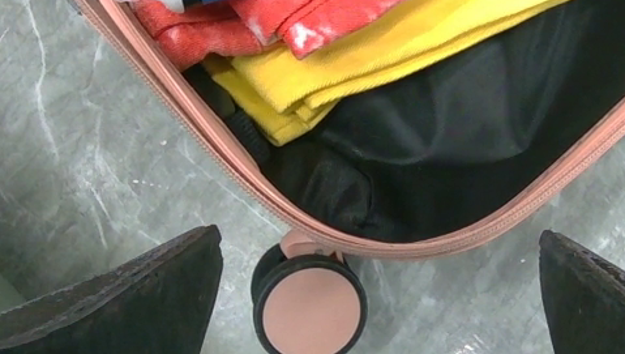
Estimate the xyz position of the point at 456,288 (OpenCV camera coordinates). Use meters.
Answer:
(0.084, 0.065, 0.320)

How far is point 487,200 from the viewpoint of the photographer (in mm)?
239

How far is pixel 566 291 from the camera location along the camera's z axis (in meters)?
0.117

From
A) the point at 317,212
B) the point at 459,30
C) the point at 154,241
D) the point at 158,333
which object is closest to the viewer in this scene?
the point at 158,333

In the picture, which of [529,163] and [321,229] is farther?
[529,163]

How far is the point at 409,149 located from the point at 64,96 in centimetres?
19.8

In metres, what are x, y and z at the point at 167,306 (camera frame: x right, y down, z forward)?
(-0.029, 0.027, 0.123)

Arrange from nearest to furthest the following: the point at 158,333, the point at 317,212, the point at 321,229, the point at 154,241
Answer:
the point at 158,333, the point at 321,229, the point at 317,212, the point at 154,241

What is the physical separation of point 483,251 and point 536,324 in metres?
0.053

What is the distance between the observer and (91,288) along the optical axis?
107 mm

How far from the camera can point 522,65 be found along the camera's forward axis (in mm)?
292

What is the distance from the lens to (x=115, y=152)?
0.338m

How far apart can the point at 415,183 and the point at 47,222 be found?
0.674 ft

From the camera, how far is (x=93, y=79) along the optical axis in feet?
1.124

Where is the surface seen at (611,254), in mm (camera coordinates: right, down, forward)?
(179, 47, 315)

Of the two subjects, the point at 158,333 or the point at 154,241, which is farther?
the point at 154,241

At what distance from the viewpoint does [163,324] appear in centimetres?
12.1

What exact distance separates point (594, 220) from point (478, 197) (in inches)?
4.62

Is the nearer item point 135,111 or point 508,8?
point 508,8

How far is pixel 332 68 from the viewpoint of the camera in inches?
10.28

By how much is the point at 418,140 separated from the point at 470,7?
76 millimetres

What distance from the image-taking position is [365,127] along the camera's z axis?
1.024 feet

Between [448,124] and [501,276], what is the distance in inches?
3.80
